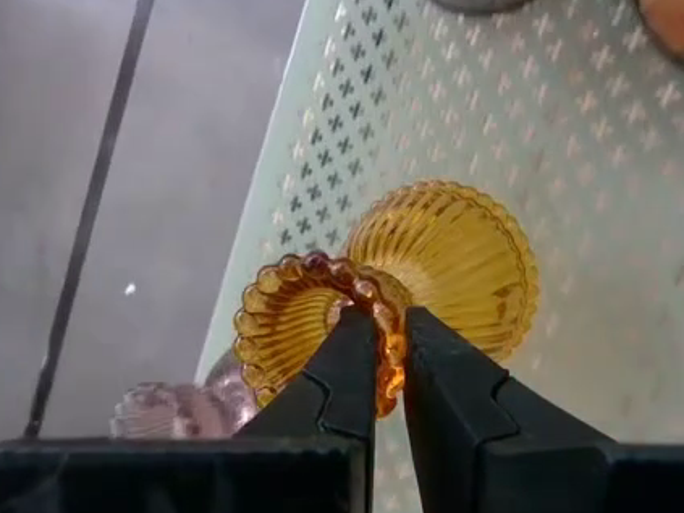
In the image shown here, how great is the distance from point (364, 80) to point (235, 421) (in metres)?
0.148

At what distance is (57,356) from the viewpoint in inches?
78.34

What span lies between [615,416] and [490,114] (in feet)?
0.386

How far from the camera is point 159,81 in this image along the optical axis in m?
1.793

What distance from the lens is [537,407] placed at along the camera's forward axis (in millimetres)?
66

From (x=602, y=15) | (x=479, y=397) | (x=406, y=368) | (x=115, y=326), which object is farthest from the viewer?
(x=115, y=326)

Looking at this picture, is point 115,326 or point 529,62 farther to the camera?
point 115,326

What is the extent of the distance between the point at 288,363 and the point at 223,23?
1764 mm

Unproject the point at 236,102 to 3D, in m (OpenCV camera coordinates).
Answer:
(-0.328, -0.479, 1.626)

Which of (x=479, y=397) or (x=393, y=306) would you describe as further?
(x=393, y=306)

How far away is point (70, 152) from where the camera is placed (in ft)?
6.597

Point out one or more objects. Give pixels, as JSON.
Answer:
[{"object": "amber glass holder", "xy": [440, 271]}]

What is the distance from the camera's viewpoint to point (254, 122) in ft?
5.205

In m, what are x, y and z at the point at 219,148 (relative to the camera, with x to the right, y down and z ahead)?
(-0.389, -0.343, 1.652)

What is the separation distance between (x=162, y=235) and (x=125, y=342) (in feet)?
1.317

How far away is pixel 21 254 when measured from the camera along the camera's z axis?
2.133 meters

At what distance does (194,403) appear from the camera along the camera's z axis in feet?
0.553

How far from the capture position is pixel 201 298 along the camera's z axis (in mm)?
1654
